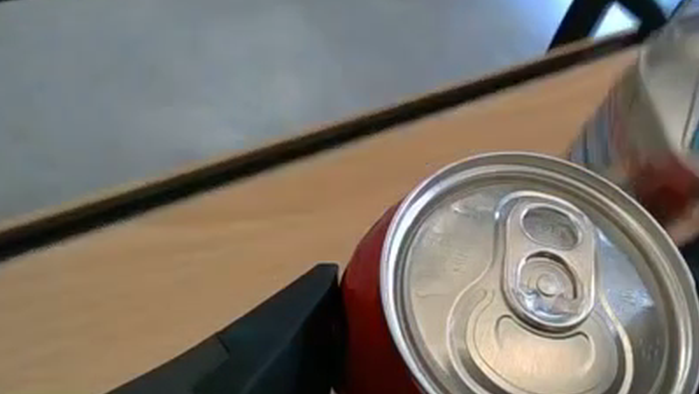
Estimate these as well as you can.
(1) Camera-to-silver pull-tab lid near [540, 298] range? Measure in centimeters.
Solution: Approx. 8 centimetres
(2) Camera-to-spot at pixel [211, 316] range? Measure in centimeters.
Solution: Approx. 22 centimetres
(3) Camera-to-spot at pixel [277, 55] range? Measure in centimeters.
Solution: Approx. 143 centimetres
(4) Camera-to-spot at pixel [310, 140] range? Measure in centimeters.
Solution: Approx. 27 centimetres
